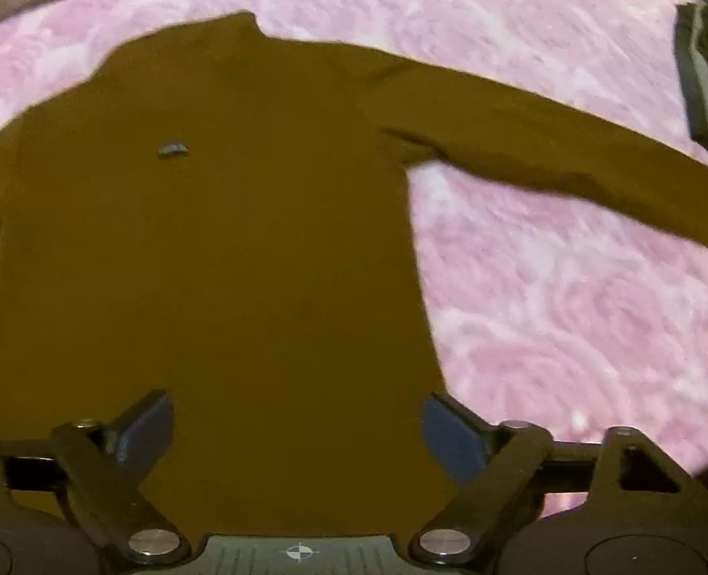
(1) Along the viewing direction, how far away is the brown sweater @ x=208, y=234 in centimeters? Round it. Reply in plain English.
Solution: The camera is 40 cm from the brown sweater @ x=208, y=234.
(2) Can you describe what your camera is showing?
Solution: A brown long-sleeved top is spread out on a pink and white patterned cover, with my dark gripper fingers at the bottom of the view.
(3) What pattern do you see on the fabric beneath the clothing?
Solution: It has a rose-like floral pattern.
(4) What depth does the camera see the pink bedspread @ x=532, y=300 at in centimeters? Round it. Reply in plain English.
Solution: Close to 39 cm.
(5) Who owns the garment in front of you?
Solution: I can't tell from the image who owns it.
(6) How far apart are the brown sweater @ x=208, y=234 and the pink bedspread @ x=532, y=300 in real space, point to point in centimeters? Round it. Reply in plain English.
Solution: Somewhere around 28 cm.
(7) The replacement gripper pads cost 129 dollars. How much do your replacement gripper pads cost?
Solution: They cost 129 dollars.
